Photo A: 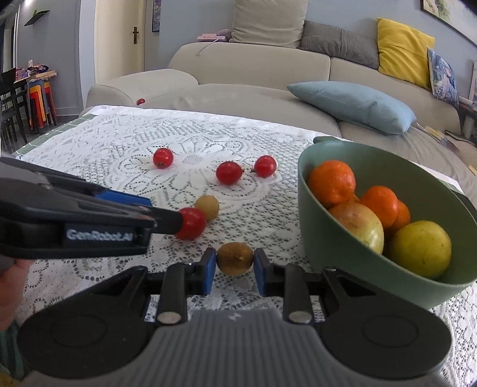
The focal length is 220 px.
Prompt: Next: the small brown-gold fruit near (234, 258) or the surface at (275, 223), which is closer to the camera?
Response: The small brown-gold fruit near (234, 258).

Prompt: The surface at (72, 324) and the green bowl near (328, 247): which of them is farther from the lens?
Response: The green bowl near (328, 247).

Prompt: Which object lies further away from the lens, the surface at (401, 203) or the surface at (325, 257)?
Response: The surface at (401, 203).

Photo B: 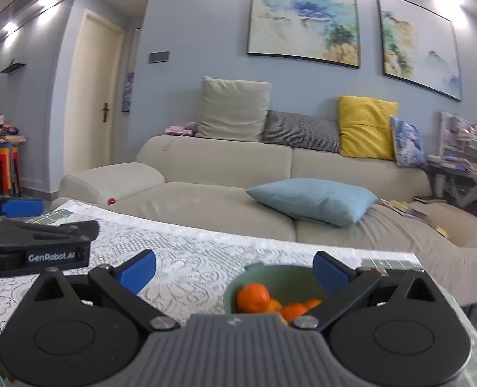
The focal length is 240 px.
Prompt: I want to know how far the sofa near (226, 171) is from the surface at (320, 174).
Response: 557 millimeters.

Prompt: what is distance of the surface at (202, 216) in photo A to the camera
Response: 201 millimeters.

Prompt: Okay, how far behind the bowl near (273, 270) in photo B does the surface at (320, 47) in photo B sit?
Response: 1021 millimeters.

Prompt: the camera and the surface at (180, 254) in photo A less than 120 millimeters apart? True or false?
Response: False.

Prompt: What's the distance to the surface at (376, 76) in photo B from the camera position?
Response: 1369 millimeters.

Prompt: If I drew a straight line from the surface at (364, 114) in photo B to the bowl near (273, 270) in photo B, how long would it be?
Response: 1376 millimeters.

